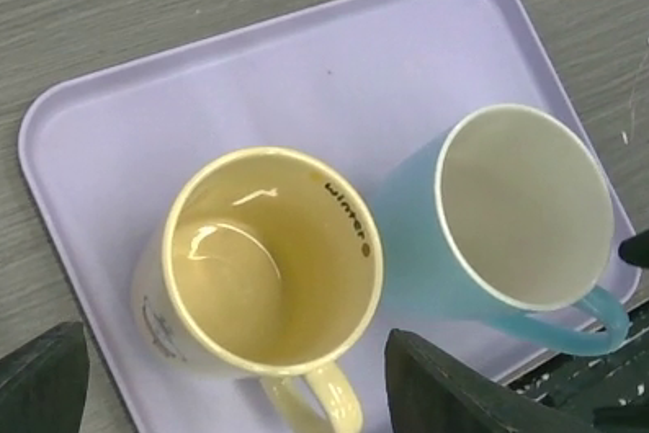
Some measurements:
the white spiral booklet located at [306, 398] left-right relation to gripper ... white spiral booklet not visible
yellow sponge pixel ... not found
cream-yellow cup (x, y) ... [268, 280]
